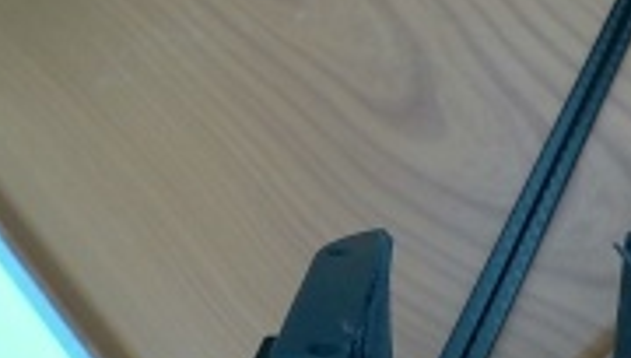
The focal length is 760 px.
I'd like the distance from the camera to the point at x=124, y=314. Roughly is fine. Measured from the camera, the point at x=124, y=314 is 23 cm away.
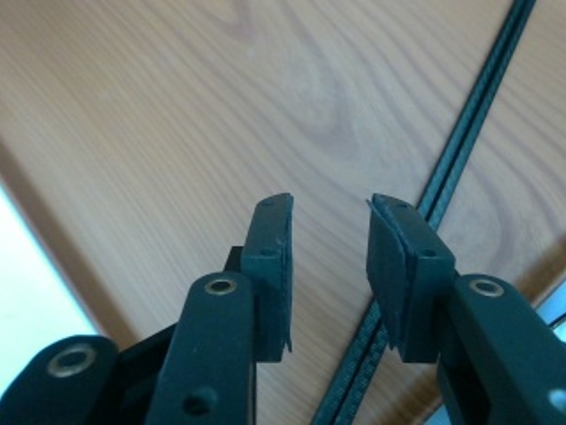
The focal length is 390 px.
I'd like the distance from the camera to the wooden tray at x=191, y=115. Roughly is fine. Measured from the camera, the wooden tray at x=191, y=115 is 17 cm away.
